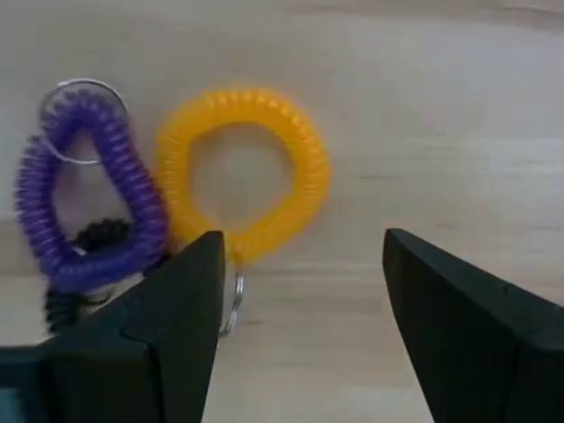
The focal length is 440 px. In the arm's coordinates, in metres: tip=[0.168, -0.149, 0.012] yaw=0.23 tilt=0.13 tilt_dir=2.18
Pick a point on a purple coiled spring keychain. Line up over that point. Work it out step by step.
Purple coiled spring keychain: pixel (87, 208)
Spot straight below the gripper: (310, 220)
Offset right in the image ≈ -0.068 m
Offset up in the image ≈ 0.002 m
Image right, in the arm's axes = (cos(yaw), sin(yaw)) = (cos(0.23), sin(0.23)) = (0.974, 0.228)
Image up, in the arm's axes = (-sin(yaw), cos(yaw)) = (-0.228, 0.974)
Move = offset right * image right + offset up * image up = -0.068 * (0.974, 0.228) + 0.002 * (-0.228, 0.974) = (-0.067, -0.014) m
Target = tip + move = (0.168, -0.149) + (-0.067, -0.014) = (0.101, -0.163) m
Length of the move = sqrt((-0.067)^2 + (-0.014)^2) = 0.068 m
Lined up already (within 0.02 m)? 0.068 >= 0.02, so no
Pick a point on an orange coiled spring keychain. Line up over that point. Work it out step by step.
Orange coiled spring keychain: pixel (244, 191)
Spot straight below the gripper: (310, 220)
Offset right in the image ≈ -0.020 m
Offset up in the image ≈ 0.009 m
Image right, in the arm's axes = (cos(yaw), sin(yaw)) = (cos(0.23), sin(0.23)) = (0.974, 0.228)
Image up, in the arm's axes = (-sin(yaw), cos(yaw)) = (-0.228, 0.974)
Move = offset right * image right + offset up * image up = -0.020 * (0.974, 0.228) + 0.009 * (-0.228, 0.974) = (-0.022, 0.004) m
Target = tip + move = (0.168, -0.149) + (-0.022, 0.004) = (0.146, -0.145) m
Length of the move = sqrt((-0.022)^2 + 0.004^2) = 0.022 m
Lined up already (within 0.02 m)? 0.022 >= 0.02, so no
